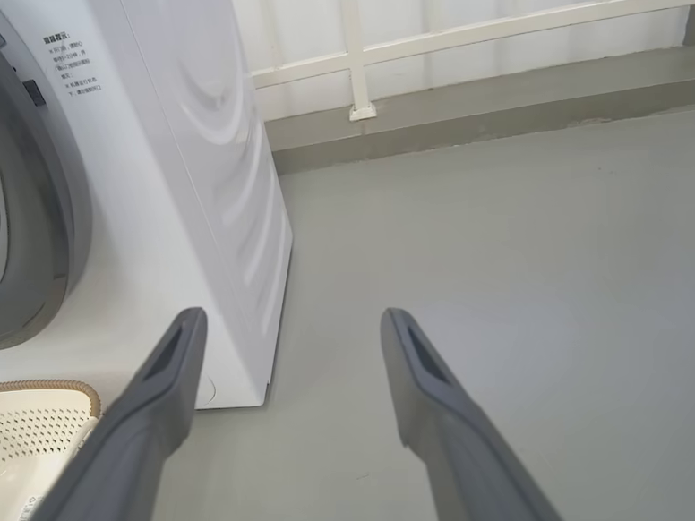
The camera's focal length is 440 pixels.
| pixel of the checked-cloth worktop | not in view |
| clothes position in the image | not found |
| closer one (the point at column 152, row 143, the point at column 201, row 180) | the point at column 152, row 143 |
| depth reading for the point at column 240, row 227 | 54.3cm |
